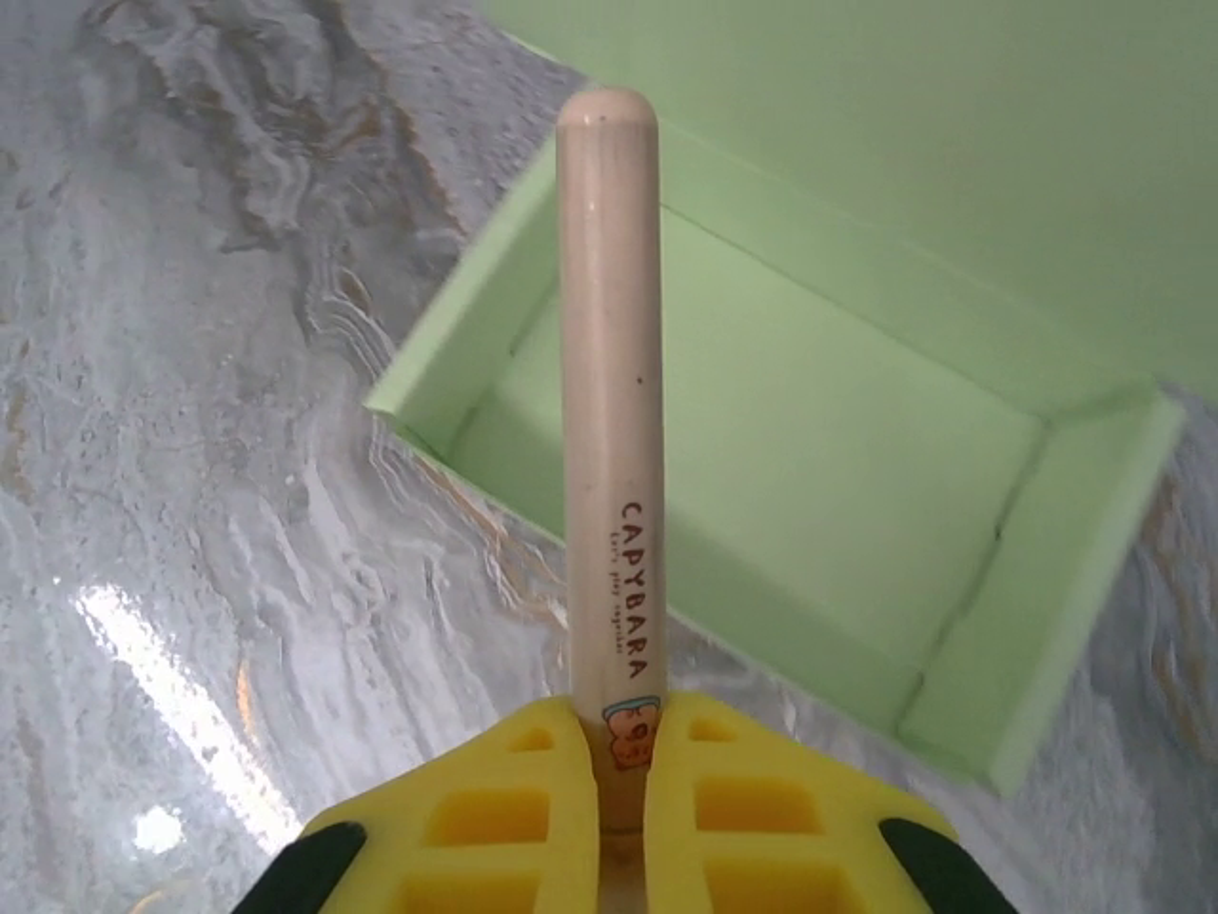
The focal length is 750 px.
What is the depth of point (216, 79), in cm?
22.9
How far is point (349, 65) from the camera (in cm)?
23.0
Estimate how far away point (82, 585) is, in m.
0.202
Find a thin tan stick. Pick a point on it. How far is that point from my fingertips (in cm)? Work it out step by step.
Where the fingertips would meet: pixel (619, 739), depth: about 9.3 cm
Thin tan stick: pixel (611, 381), depth: about 7.6 cm
Forward = object depth - fingertip depth = 7.6 - 9.3 = -1.7 cm
Right of the fingertips: about -0.1 cm
Down from the fingertips: about -4.3 cm
Straight-line distance = sqrt(forward^2 + right^2 + down^2) = sqrt((-1.7)^2 + (-0.1)^2 + (-4.3)^2) = 4.6 cm
